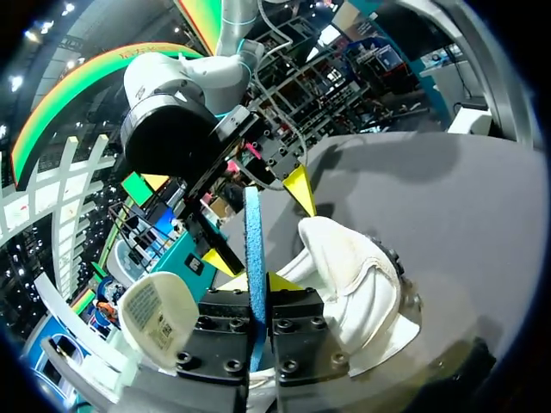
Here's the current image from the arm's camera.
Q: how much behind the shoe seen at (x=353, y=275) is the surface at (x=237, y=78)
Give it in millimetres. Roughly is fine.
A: roughly 176 mm
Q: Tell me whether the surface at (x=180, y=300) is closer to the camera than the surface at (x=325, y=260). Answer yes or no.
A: no
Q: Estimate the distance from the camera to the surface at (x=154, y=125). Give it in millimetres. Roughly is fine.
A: roughly 103 mm
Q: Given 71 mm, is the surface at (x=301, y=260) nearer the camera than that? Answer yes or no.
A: no
